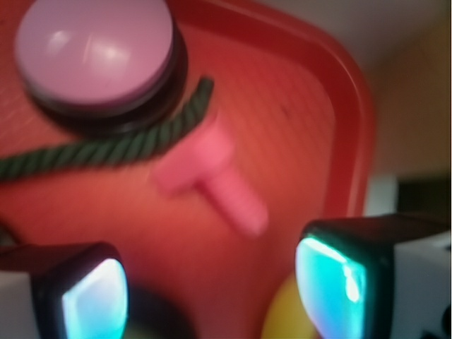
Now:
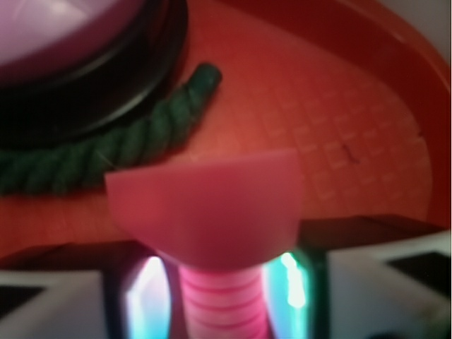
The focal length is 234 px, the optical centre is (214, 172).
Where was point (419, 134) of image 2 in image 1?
[326, 96]
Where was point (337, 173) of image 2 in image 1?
[279, 123]
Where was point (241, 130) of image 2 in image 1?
[224, 106]
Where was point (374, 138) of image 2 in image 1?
[299, 101]
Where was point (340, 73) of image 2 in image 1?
[276, 65]
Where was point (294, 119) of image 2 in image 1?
[252, 96]
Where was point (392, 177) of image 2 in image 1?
[310, 122]
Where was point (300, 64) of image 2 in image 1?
[252, 62]
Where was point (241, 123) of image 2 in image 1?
[223, 103]
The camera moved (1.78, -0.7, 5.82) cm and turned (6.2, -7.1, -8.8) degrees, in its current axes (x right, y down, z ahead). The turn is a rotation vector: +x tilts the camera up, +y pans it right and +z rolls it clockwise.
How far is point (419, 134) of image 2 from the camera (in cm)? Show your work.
In image 1: (326, 96)
Lens distortion: too large to triangulate
Depth by eye ≈ 8.1 cm
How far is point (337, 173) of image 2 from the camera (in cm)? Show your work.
In image 1: (279, 123)
Lens distortion: small
Corrected for the turn = (279, 123) rotated by (-6.2, 7.1, 8.8) degrees = (315, 160)
Parallax in x = 315 − 337 = -22 px
Pixels from centre = 315 − 214 = 101 px
Depth = (focal length × move right − pixels from centre × move ahead) / parallax = (234 × 1.78 − 101 × 5.82) / (-22) = (416.52 − 587.82) / (-22) = -171.3 / (-22) = 7.8 cm
